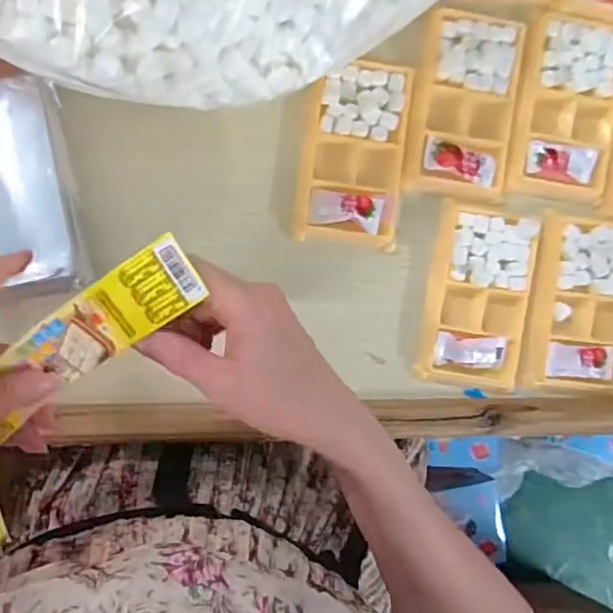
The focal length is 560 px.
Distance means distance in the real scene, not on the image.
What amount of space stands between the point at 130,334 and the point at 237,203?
0.175 meters

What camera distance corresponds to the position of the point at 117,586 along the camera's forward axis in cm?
24.0

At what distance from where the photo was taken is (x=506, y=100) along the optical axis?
18.09 inches

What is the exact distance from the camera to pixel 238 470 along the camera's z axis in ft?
1.407

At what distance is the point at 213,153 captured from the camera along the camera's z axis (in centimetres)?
42.8

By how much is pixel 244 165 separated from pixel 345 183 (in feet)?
0.252

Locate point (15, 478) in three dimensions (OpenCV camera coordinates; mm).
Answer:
(-222, 131, 393)

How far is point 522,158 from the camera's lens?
1.508 ft

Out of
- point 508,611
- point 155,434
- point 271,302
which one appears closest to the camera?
point 271,302

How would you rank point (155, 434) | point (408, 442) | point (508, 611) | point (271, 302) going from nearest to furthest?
point (271, 302)
point (508, 611)
point (155, 434)
point (408, 442)

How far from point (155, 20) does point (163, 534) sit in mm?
283

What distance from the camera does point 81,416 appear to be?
1.131 feet

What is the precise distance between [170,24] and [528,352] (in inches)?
13.76

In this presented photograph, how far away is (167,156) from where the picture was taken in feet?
1.381

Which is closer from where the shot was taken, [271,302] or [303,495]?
[271,302]

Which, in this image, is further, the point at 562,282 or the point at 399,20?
the point at 562,282

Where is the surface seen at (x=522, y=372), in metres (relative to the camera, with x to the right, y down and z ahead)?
(0.161, 0.052, 0.460)

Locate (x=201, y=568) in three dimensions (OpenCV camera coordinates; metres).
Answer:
(-0.051, 0.125, 0.256)

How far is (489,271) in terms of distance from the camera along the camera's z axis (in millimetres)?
450

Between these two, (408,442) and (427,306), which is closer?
(427,306)

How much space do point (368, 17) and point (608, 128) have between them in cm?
24.0

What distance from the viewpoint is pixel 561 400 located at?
455 millimetres

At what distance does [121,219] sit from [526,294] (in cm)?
31.2
